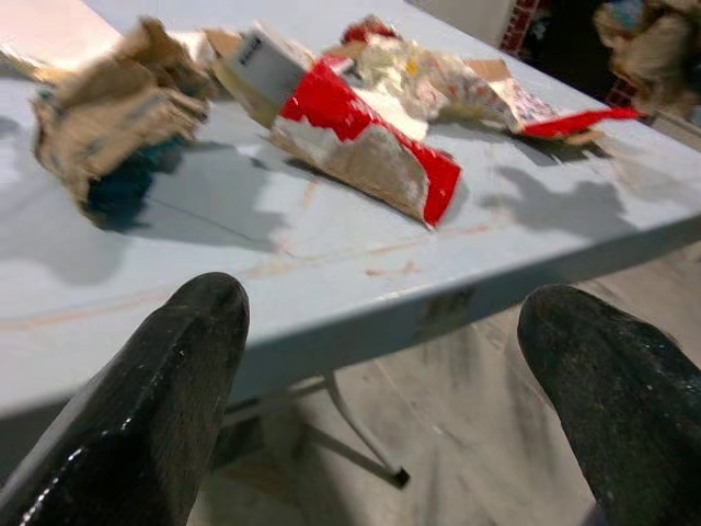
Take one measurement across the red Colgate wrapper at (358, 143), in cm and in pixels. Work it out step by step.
Real span ≈ 11.1 cm
Edge pixels: (291, 97), (448, 205)
Span in pixels = √((448 - 291)² + (205 - 97)²) = 191 px
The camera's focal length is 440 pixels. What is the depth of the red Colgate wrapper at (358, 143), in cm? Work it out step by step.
Depth = focal length × real span / span in pixels = 440 × 11.1 / 191 = 25.6 cm
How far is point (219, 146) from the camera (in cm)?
27.2
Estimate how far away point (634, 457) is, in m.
0.07
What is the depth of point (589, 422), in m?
0.08
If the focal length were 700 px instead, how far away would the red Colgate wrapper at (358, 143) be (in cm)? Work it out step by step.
Depth = focal length × real span / span in pixels = 700 × 11.1 / 191 = 40.7 cm
